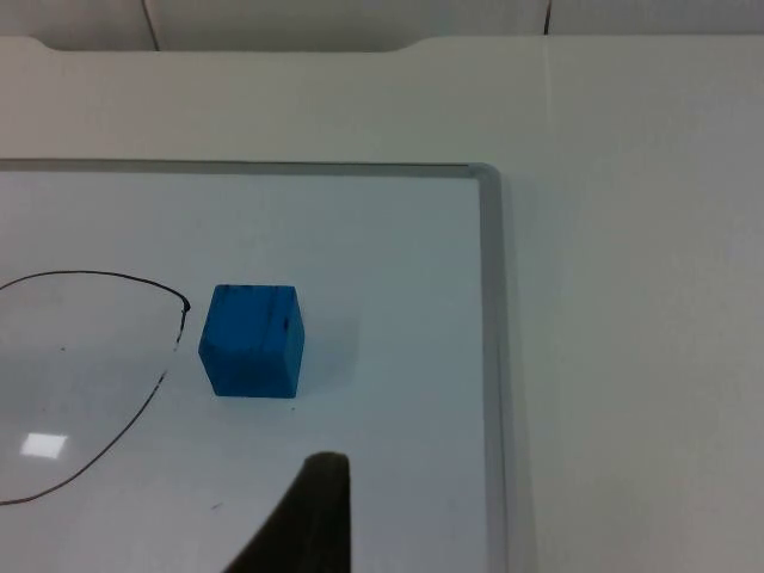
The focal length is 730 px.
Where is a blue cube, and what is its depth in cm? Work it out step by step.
Pixel: (252, 340)
Edge pixels: (250, 396), (252, 285)
Size in pixels = sqrt((252 - 250)^2 + (396 - 285)^2) = 111 px
Actual size ≈ 6.8 cm
Distance = focal length * actual size / size in pixels = 730 * 6.8 / 111 = 44.7 cm
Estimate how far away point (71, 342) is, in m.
0.484
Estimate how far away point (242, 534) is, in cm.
39.3
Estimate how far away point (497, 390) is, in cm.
44.4
